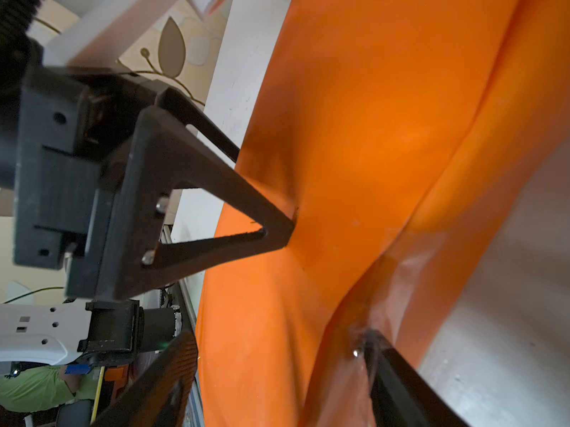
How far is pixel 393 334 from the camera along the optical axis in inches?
4.71

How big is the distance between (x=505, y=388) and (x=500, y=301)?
0.034m

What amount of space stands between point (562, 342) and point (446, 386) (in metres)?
0.052

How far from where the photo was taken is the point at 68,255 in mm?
89

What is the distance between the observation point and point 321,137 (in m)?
0.113

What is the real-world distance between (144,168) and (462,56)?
0.350 feet

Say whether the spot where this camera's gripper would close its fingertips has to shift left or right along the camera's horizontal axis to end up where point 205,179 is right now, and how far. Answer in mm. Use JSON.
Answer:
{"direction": "left", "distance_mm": 29}

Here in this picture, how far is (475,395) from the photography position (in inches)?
4.57

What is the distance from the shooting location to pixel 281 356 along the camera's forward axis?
5.09 inches

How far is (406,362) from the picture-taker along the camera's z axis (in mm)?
78

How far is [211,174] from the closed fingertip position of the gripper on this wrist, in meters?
0.069

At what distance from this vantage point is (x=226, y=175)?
0.100 metres

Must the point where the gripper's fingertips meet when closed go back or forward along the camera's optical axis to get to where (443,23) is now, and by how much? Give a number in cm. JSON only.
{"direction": "back", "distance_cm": 1.9}

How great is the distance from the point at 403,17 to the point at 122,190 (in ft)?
0.385

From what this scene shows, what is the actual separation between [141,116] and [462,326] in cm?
16.6

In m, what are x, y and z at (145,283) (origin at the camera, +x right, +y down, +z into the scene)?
(-0.058, 0.027, 0.097)

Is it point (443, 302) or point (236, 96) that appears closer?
point (443, 302)

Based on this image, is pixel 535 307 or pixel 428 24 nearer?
pixel 428 24

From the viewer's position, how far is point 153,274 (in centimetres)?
9.8

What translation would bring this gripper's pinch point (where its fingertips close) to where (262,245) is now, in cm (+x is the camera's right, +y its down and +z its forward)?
(-0.8, -3.3, 2.7)

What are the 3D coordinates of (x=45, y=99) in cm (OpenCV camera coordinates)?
(-7.6, -3.4, 7.2)

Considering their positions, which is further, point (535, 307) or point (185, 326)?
point (185, 326)

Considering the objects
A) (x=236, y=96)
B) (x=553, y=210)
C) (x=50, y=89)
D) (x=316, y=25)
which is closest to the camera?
(x=50, y=89)

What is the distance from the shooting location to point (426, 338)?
130 mm

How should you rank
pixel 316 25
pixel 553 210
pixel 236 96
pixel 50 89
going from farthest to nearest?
pixel 236 96, pixel 316 25, pixel 553 210, pixel 50 89

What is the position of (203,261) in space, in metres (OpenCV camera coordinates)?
(-0.037, 0.021, 0.109)
